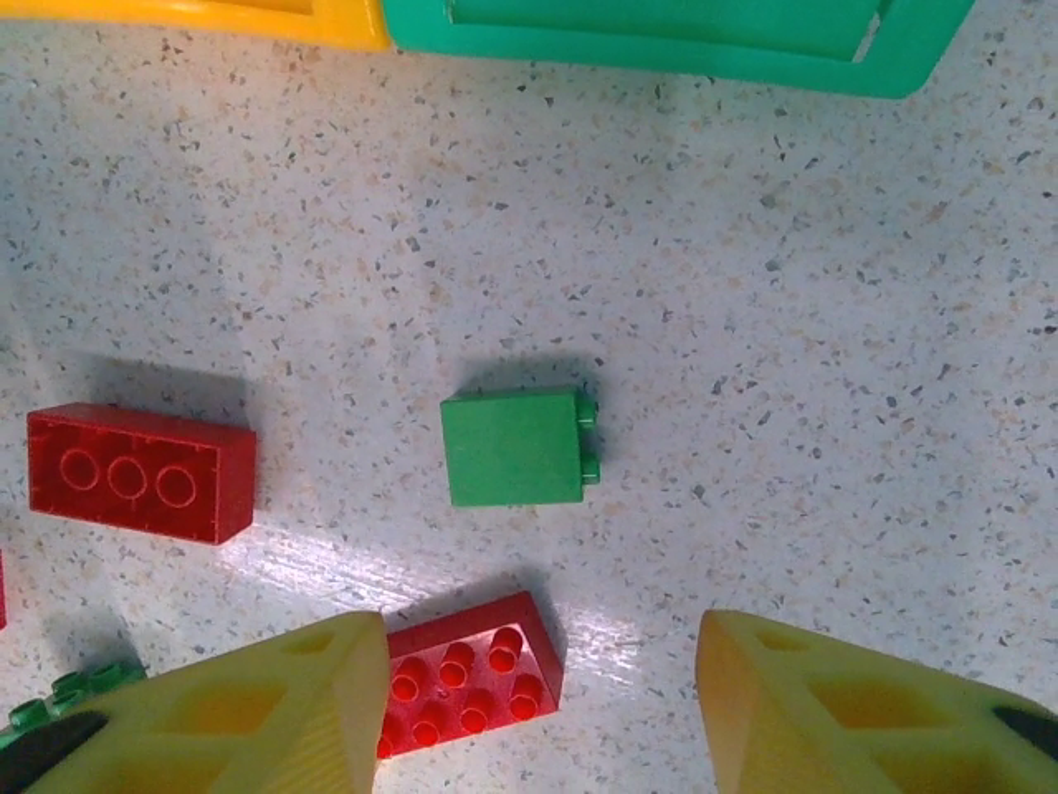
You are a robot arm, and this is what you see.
A curtain drawn across the picture starting from the right side would cover which first, the green brick at (513, 442) or the red lego at (134, 470)?
=> the green brick
In a Ken Burns effect going from the green brick at (513, 442) to the red lego at (134, 470), does the view drift right or left?
=> left
